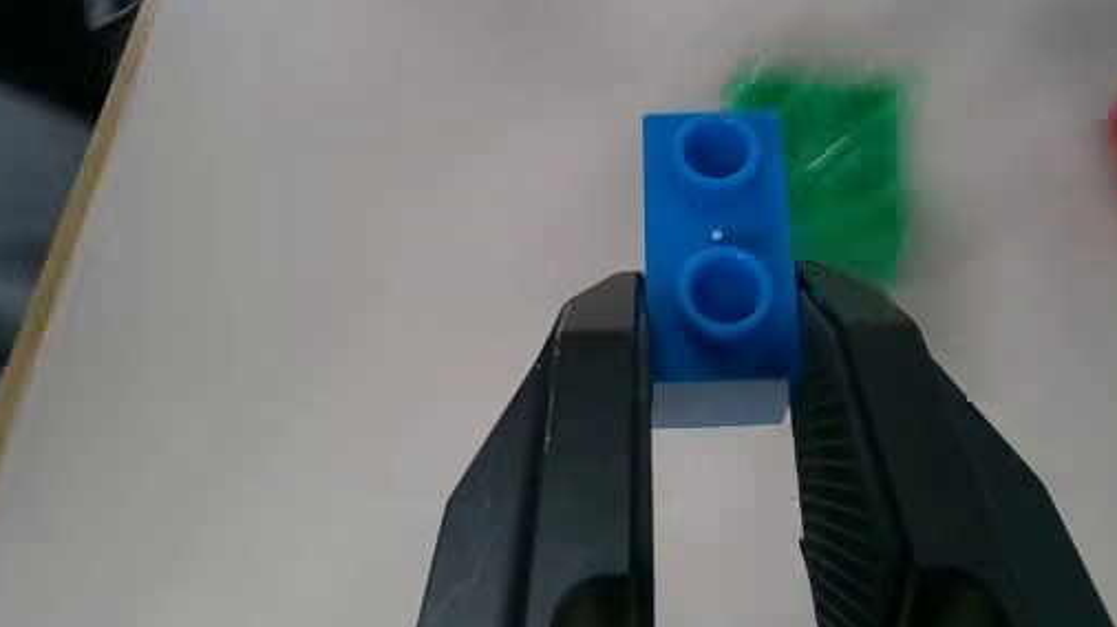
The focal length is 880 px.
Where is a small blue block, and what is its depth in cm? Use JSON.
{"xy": [720, 285], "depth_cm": 9.1}
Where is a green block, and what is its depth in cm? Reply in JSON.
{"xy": [844, 124], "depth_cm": 15.0}
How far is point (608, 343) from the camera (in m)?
0.077
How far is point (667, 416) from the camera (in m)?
0.096
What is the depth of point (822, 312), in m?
0.083
